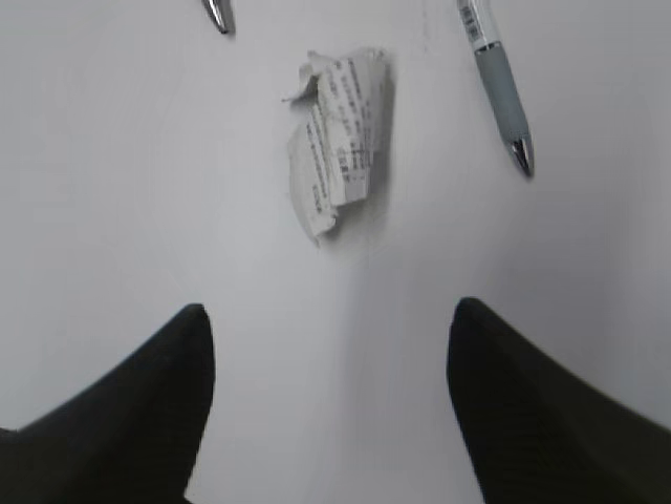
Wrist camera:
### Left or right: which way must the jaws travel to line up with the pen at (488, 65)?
right

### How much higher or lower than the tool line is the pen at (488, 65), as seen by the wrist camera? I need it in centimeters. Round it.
5 up

